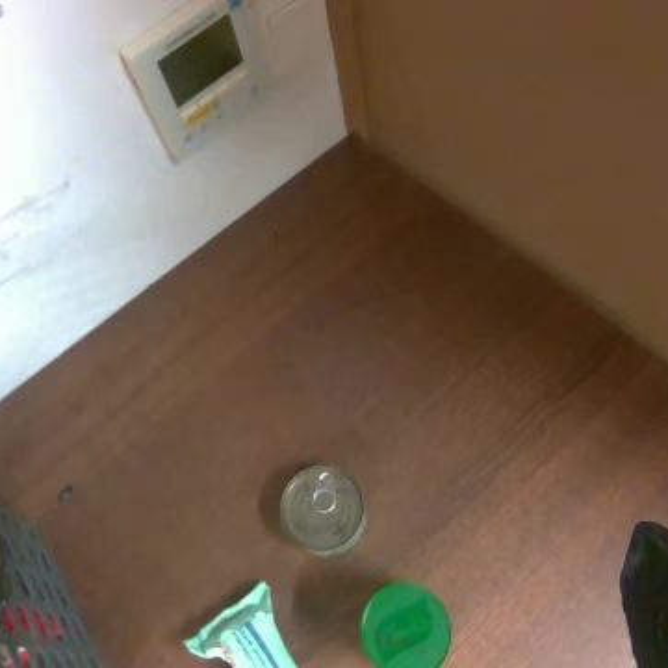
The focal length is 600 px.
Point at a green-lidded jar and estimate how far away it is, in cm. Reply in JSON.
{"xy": [405, 618], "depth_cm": 43.7}
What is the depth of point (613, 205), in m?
0.512
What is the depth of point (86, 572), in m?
0.566
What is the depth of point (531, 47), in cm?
47.5
